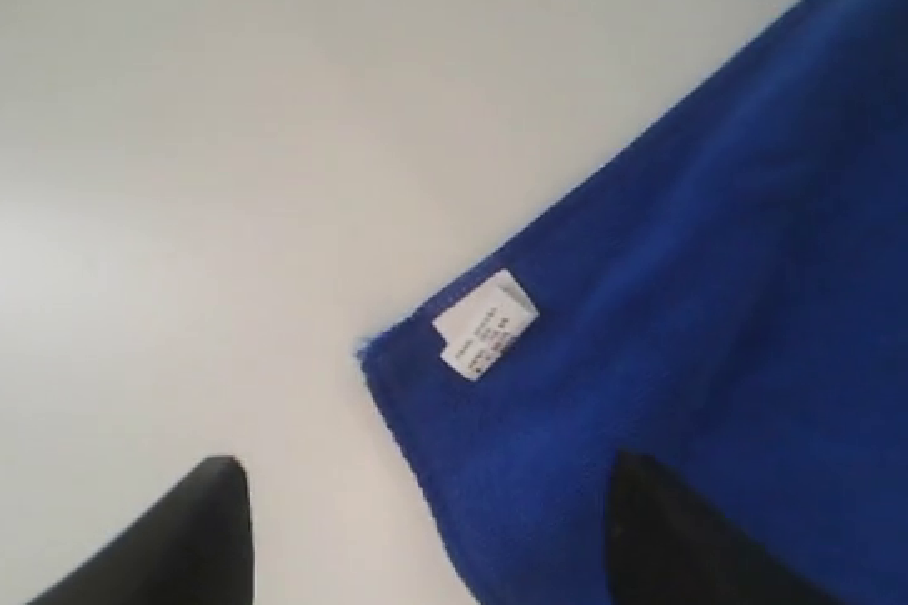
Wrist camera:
Query: What's the physical length of the white care label at (x=478, y=330)? No need to be exact.
Result: about 0.03 meters
Query: Not the length, the width: how wide is the white care label at (x=478, y=330)? No need to be exact.
Result: about 0.02 meters
Query: Between the blue towel at (x=738, y=289) and the white care label at (x=478, y=330), what's the distance? No need to be exact.
Result: about 0.08 meters
